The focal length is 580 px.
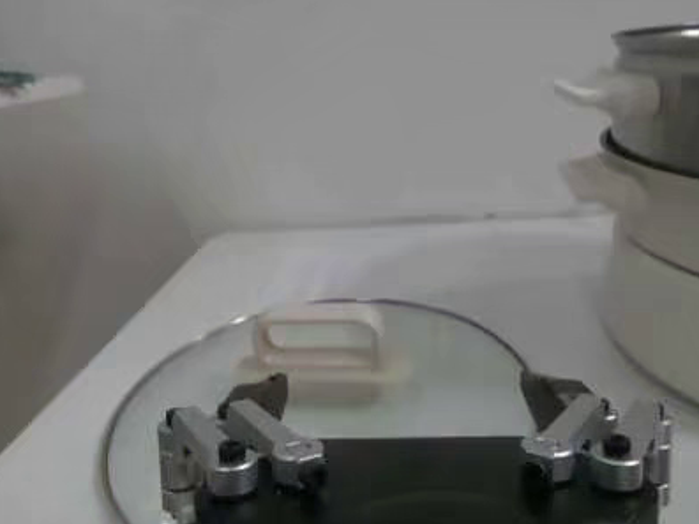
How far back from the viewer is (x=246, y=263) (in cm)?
65.7

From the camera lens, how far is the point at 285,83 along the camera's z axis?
68.5 centimetres

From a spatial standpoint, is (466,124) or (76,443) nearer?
(76,443)

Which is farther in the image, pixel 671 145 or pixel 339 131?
pixel 339 131

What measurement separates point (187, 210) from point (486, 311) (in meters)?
0.437

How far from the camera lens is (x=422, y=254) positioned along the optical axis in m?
0.632

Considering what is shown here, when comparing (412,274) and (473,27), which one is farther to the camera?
(473,27)

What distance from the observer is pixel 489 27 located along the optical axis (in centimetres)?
63.0

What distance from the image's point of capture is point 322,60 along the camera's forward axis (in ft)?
2.196

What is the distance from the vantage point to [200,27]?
0.672m

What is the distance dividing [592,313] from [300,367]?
256 millimetres

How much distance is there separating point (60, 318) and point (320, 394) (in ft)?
1.995

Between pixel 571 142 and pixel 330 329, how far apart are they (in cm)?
43.2

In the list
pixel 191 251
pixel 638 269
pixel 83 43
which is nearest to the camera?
pixel 638 269

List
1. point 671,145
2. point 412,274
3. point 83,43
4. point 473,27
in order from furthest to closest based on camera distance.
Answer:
1. point 83,43
2. point 473,27
3. point 412,274
4. point 671,145

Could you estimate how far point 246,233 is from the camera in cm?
75.0

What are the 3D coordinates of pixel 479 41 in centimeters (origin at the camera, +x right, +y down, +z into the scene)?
(14.6, -24.8, 63.8)

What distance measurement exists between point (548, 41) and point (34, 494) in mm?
623

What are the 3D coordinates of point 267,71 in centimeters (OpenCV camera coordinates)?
(-9.6, -22.5, 68.2)

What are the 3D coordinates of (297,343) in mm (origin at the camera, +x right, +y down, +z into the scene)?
(-35, 54, 394)

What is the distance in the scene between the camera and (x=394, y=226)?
2.382 feet

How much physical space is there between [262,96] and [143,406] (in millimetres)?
412

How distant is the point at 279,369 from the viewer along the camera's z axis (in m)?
0.387
